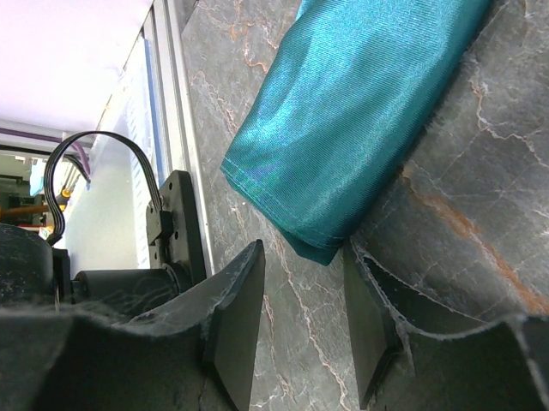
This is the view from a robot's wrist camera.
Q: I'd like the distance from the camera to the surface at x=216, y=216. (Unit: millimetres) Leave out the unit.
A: 248
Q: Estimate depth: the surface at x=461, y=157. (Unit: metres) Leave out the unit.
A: 0.117
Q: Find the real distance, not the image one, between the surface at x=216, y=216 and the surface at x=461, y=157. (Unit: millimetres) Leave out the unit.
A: 166
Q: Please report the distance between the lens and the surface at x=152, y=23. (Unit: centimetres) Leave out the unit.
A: 38.9
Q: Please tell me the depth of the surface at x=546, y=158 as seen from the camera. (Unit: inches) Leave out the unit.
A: 3.8
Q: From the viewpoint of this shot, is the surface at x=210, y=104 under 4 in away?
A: No.
